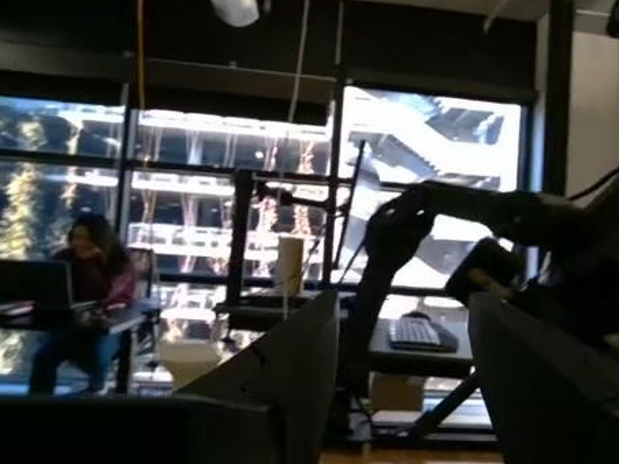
Input: Give me the difference in range between pixel x=368, y=264 and pixel x=290, y=395, the first being farther.
Output: Around 0.61 metres deeper.
Input: depth check: pixel x=96, y=358 vs pixel x=534, y=17, which is farther
Output: Pixel x=534, y=17 is more distant.
Input: I need the actual distance from pixel x=122, y=360 to pixel x=368, y=264, not the on-screen one.
Output: About 1.93 metres.
Input: How far do you reckon pixel x=448, y=45 is from pixel x=534, y=17?
Output: 0.71 metres
Input: Let me know the depth of pixel x=123, y=127.
Output: The depth is 3.36 metres.
Input: Estimate, in the real 3D scene, the distance from pixel x=290, y=395 to pixel x=96, y=358.
Output: Approximately 2.59 metres.
